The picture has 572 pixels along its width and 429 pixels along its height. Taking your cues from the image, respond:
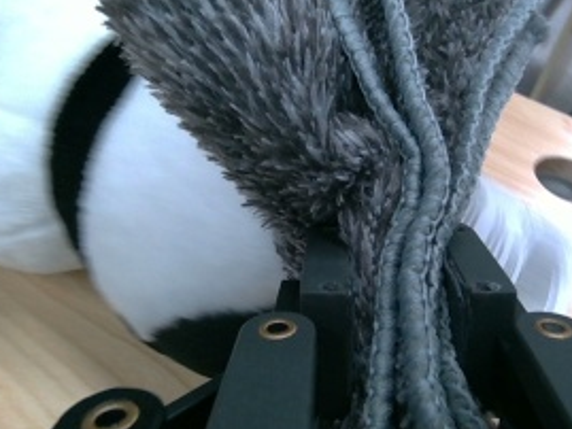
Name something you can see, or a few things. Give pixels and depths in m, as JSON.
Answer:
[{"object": "panda", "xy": [5, 175], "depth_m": 0.170}]

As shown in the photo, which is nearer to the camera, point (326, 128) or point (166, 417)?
point (166, 417)

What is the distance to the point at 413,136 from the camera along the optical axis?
0.301 ft

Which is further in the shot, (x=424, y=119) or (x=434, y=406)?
(x=424, y=119)

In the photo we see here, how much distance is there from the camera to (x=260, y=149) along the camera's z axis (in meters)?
0.094

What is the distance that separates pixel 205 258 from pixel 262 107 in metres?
0.062

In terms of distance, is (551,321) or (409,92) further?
(409,92)

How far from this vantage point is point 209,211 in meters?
0.136

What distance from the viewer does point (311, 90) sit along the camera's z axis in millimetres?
92

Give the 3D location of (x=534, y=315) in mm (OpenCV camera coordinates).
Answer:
(40, 16, 70)

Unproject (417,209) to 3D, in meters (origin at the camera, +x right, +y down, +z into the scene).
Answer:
(0.026, -0.001, 0.087)

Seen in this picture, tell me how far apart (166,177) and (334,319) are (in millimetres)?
86

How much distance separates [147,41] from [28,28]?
10.4 cm

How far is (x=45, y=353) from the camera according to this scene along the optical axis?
0.204 metres

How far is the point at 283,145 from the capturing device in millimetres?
94

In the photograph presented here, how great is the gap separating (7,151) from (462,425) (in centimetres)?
16.5

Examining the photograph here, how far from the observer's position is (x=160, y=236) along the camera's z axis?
14.7 cm

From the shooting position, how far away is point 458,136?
0.299 ft
